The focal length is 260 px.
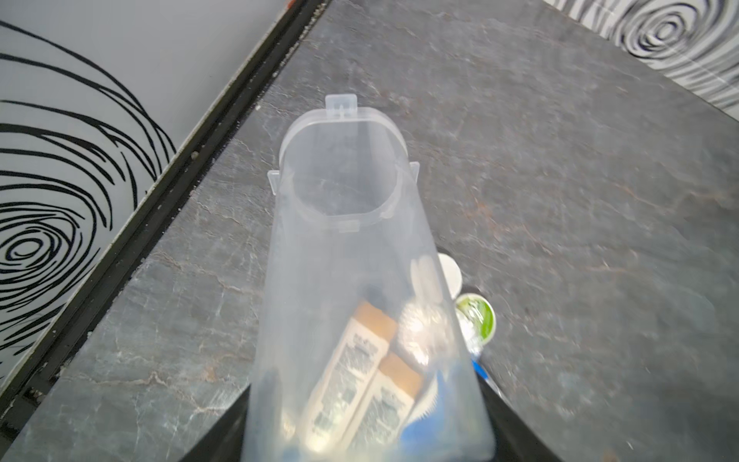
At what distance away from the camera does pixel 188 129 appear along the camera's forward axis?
0.972ft

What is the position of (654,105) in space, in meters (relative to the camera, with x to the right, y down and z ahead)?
(0.368, -0.154, 0.329)

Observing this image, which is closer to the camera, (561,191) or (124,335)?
(124,335)

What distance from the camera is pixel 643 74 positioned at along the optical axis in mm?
337

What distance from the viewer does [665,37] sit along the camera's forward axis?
1.102 feet

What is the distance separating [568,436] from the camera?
249 millimetres

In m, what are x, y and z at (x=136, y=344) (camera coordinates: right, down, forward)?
(-0.203, 0.091, 0.226)

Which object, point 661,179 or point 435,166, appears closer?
point 435,166

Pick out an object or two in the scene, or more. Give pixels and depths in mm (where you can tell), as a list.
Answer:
- clear container [351,247]
- bottles [359,380]
- green tin [477,315]: 250 mm

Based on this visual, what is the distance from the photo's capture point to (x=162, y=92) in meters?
0.25

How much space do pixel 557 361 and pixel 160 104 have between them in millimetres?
466

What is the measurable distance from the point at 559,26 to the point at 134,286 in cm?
55.9

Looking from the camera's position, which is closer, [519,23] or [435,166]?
[435,166]

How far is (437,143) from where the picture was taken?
0.29 m

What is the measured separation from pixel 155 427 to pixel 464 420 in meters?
0.28

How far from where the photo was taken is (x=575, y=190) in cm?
29.6

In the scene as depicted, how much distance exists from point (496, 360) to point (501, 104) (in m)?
0.27

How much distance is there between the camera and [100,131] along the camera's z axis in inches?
8.75
